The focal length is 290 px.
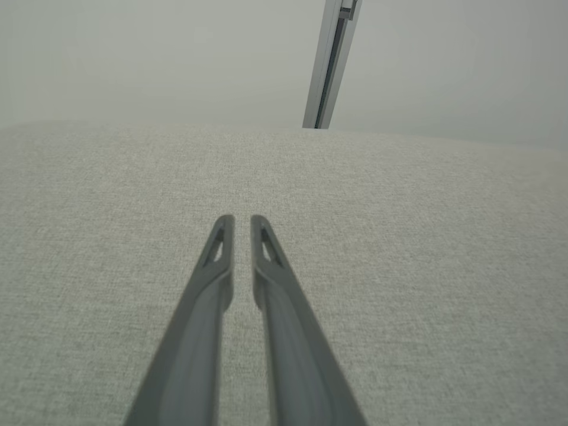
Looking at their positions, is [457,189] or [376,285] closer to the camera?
[376,285]

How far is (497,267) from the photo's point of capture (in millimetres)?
221

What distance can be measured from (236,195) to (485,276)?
192 mm

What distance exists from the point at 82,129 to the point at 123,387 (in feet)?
1.122

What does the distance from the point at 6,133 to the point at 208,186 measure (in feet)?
1.010

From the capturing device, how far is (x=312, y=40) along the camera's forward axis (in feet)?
1.900

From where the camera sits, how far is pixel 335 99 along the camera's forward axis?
669mm

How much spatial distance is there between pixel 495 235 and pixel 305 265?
0.536 feet

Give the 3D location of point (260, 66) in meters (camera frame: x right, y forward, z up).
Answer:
(-0.050, 0.597, 0.309)

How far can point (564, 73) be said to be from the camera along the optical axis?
652 mm

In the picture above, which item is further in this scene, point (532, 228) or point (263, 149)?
point (263, 149)

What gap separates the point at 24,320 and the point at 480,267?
293 mm

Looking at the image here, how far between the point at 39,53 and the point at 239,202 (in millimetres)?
628

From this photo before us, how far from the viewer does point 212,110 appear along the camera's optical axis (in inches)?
25.36

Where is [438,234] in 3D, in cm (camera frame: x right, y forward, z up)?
(12.1, 24.1, -1.6)

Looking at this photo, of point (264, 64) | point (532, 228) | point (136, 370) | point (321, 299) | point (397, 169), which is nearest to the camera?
point (136, 370)

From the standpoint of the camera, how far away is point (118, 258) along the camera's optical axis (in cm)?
18.3

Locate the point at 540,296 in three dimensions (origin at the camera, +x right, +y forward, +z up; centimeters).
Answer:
(17.0, 20.7, -5.6)

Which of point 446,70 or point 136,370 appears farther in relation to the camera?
point 446,70

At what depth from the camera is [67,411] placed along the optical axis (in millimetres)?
119

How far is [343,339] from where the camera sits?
16.4 cm

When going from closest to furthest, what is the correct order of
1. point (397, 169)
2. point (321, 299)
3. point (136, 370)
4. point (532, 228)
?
point (136, 370), point (321, 299), point (532, 228), point (397, 169)

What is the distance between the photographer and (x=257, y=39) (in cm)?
56.4
